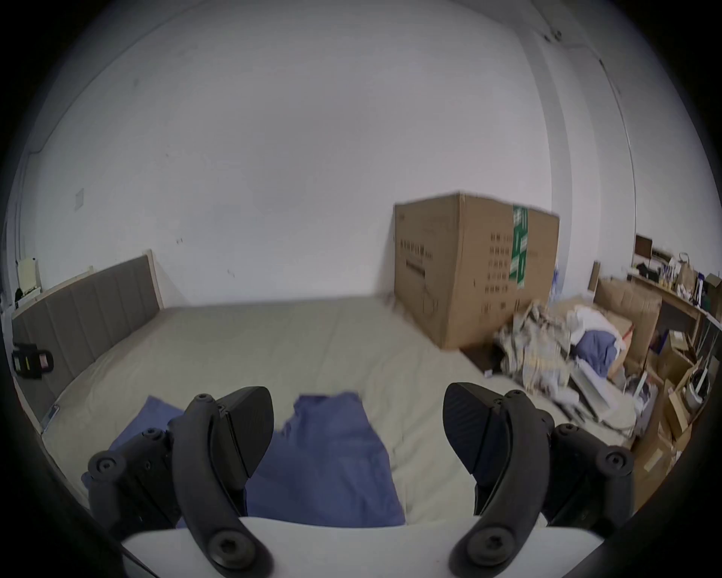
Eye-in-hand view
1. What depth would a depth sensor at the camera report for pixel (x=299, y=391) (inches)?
I'd estimate 20 in.
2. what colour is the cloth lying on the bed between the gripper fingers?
it's dark blue.
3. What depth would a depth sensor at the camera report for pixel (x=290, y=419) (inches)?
Depth: 15 in.
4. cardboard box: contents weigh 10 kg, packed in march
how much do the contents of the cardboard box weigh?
10 kg
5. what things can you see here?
there's a bed, some folded or crumpled cloth, a big cardboard box, a pile of clothes, a cluttered desk and the gripper's two black fingers.
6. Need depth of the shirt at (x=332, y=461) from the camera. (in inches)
About 12 in.
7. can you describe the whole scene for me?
a gripper with two dark fingers is held over a bed in a plain, white-walled room. a piece of fabric lies on the bed near the gripper, and a large carton stands towards the right with a heap of clothes beside it. further right there's a messy area with a desk and more boxes.
